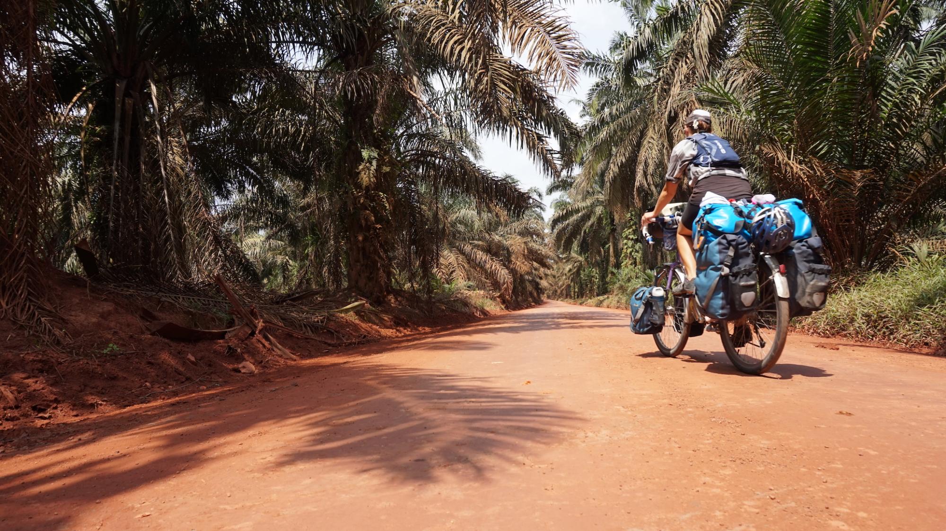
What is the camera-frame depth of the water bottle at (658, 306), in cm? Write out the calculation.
Edge pixels: (657, 286), (656, 325)
Real size across the view ~ 34.2 cm
Size in the image = sqrt((657 - 656)**2 + (325 - 286)**2) = 39 px
Focal length ~ 580 px
Distance = focal length * real size / size in the image = 580 * 34.2 / 39 = 508.6 cm
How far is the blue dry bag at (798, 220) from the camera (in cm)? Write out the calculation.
Edge pixels: (787, 198), (805, 239)
Real size across the view ~ 28.9 cm
Size in the image = sqrt((805 - 787)**2 + (239 - 198)**2) = 45 px
Distance = focal length * real size / size in the image = 580 * 28.9 / 45 = 372.5 cm
